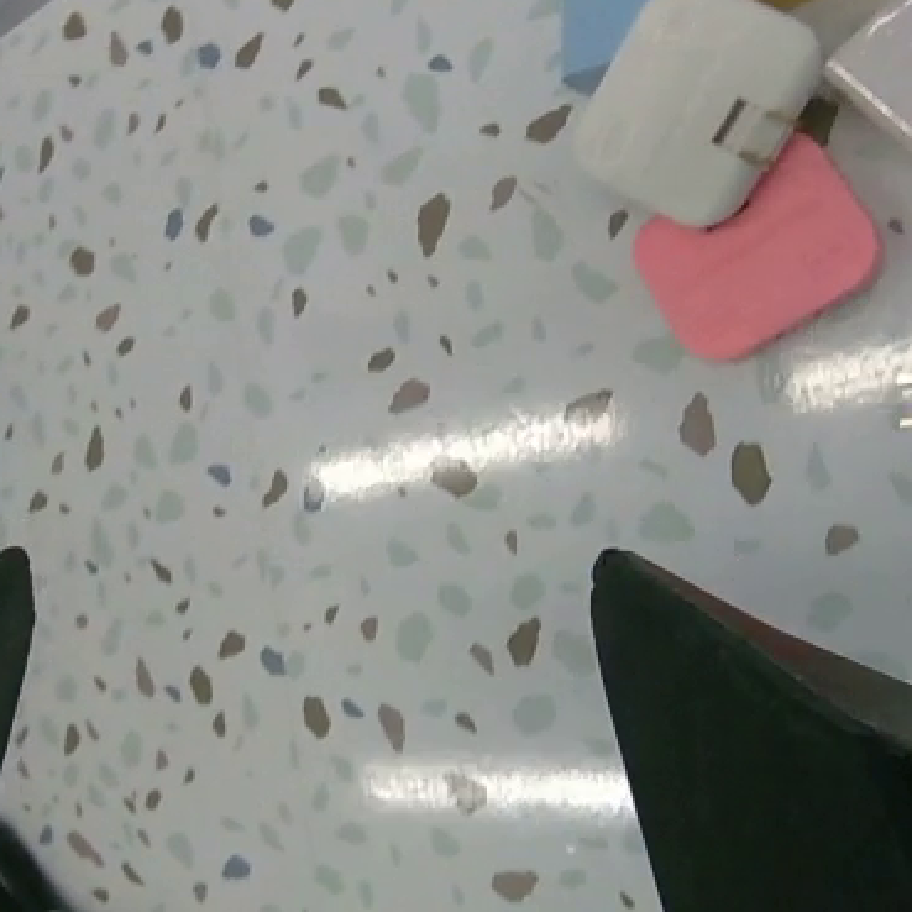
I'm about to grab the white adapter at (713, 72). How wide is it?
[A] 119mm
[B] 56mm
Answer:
[B]
